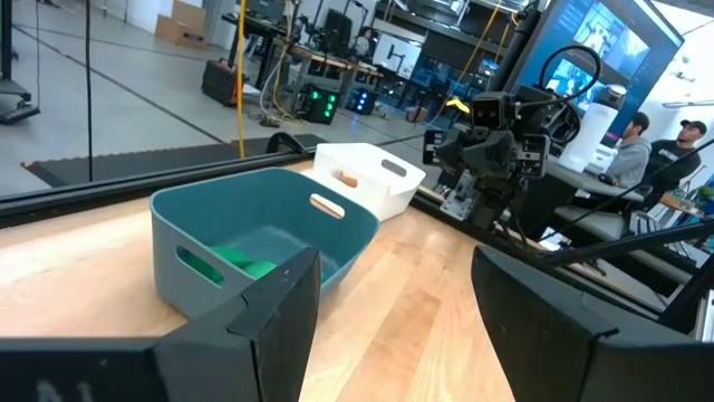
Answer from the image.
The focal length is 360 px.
Give the horizontal offset in the image from the fingertips to the teal bin at pixel x=253, y=212.
(A) 13.2 centimeters to the right (B) 13.2 centimeters to the left

(B)

How far forward is the white bin at pixel x=387, y=194, measured from the fingertips along where the gripper points?
(A) 143.7 centimeters (B) 76.7 centimeters (C) 21.8 centimeters (D) 40.9 centimeters

(D)

Teleop check — nudging the hand 48 centimeters forward, would it still be short of the teal bin at pixel x=253, y=212?
(A) No (B) Yes

(A)

